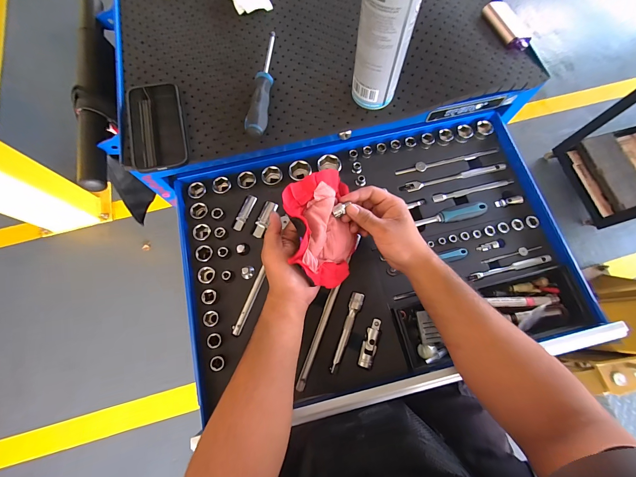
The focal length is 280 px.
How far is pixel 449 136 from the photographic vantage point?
0.511 meters

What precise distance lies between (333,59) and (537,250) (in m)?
0.465

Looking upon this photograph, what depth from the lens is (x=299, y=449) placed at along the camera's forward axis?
1.368 ft

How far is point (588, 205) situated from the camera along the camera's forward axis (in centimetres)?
136.2

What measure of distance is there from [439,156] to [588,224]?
1.442m

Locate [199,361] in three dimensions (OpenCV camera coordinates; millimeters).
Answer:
(-167, 173, 396)

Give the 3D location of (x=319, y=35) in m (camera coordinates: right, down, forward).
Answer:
(0.003, -0.359, 0.495)

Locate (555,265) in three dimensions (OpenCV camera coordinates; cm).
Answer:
(38.4, 4.4, 45.3)

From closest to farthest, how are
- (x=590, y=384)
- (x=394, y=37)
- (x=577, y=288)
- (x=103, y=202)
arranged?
1. (x=394, y=37)
2. (x=577, y=288)
3. (x=590, y=384)
4. (x=103, y=202)

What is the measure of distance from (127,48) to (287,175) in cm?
36.0

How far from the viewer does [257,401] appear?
31.0 centimetres

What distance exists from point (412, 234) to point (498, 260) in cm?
18.6

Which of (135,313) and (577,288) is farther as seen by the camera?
(135,313)

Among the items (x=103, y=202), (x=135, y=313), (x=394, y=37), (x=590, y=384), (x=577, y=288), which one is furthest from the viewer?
(x=135, y=313)

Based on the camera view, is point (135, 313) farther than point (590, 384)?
Yes

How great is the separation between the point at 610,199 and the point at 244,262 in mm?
1754

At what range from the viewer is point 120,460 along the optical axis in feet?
4.813

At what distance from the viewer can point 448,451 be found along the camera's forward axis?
1.278 feet

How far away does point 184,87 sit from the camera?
1.519 feet

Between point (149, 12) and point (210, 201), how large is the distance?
0.381m

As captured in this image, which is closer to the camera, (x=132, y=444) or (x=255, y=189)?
(x=255, y=189)

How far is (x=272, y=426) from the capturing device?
1.020ft

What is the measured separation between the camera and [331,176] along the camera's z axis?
0.380m
